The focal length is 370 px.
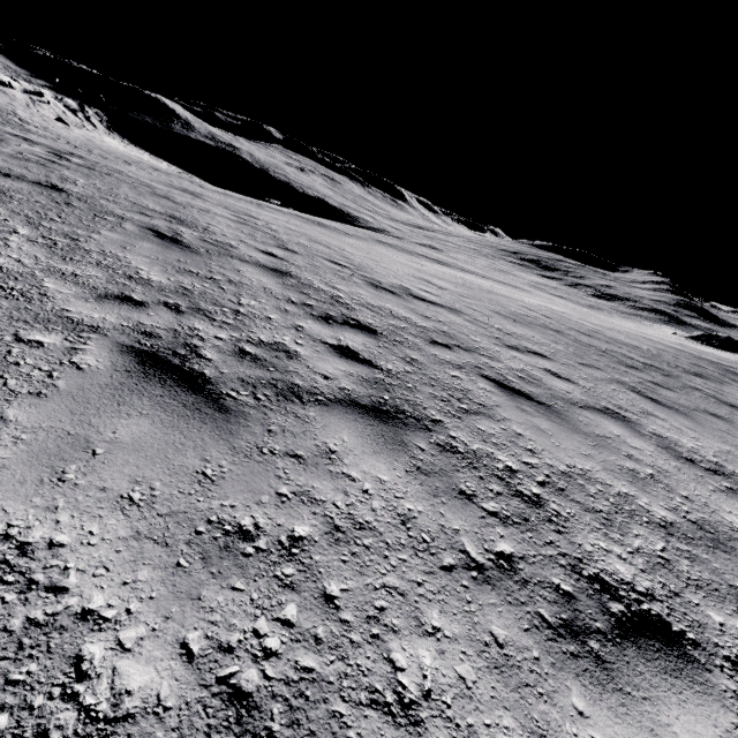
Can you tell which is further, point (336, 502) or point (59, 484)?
point (336, 502)

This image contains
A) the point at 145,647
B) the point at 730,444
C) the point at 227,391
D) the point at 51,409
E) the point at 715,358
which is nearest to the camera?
the point at 145,647

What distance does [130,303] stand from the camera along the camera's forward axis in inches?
141

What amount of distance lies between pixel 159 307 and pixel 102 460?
2.20 meters

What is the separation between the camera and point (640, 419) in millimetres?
5766

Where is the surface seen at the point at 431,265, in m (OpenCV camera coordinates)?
(7.38, -12.12, 43.34)

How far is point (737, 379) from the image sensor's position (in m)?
14.0

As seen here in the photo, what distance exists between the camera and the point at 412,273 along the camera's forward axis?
11.7 meters

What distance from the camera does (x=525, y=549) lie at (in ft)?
7.96

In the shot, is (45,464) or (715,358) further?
(715,358)

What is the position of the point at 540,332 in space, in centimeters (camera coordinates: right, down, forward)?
(448, -95, 966)

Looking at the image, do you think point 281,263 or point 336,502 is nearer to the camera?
point 336,502

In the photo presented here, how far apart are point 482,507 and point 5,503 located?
104 inches

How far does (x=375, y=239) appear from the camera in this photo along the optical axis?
2131 inches

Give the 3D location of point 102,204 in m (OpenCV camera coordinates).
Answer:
(-4.55, -2.80, 6.29)

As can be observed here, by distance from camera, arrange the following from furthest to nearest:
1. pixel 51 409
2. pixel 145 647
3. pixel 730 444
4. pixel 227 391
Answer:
pixel 730 444 → pixel 227 391 → pixel 51 409 → pixel 145 647

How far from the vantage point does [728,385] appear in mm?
11992

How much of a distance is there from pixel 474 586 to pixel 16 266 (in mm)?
4686

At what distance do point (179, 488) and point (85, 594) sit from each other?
1.96 feet

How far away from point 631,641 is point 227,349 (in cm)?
353

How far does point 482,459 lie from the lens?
10.6ft

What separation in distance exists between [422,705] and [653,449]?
480 cm

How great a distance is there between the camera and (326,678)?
144 centimetres
